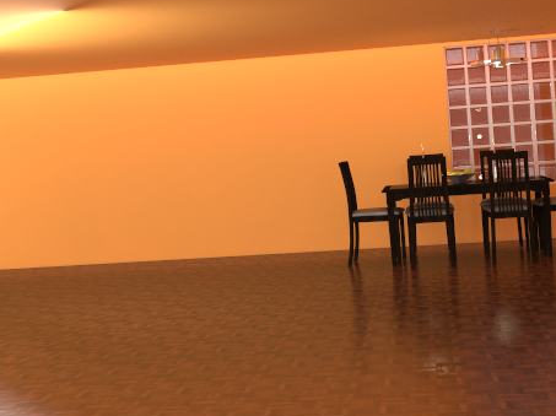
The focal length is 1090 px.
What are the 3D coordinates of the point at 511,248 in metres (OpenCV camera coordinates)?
(1.88, 0.32, 8.80)

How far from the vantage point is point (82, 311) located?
22.8ft

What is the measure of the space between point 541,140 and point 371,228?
1.66 m

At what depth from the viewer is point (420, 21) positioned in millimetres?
7150

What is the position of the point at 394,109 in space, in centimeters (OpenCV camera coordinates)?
(102, -86, 949)

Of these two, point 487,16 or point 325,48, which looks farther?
point 325,48

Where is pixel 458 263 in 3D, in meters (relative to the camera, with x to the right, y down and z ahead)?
(1.33, 0.41, 8.08)

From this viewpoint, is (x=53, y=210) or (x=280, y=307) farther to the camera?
(x=53, y=210)

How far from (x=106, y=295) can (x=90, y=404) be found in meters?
3.38

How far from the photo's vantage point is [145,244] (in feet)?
32.4

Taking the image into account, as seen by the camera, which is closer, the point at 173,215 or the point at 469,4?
the point at 469,4

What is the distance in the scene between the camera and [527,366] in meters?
4.45

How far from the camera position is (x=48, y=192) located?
9.96 m

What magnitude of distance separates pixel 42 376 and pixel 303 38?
365 centimetres

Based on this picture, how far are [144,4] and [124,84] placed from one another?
14.7 feet

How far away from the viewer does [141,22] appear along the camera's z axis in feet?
20.1

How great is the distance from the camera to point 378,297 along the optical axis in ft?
21.8

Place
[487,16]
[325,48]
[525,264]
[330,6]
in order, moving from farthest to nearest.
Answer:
[325,48]
[525,264]
[487,16]
[330,6]

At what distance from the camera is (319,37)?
776 centimetres

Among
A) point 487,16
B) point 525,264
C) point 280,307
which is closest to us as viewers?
point 280,307

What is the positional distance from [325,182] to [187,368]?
489cm

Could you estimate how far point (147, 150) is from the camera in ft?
32.2

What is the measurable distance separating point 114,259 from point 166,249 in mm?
489
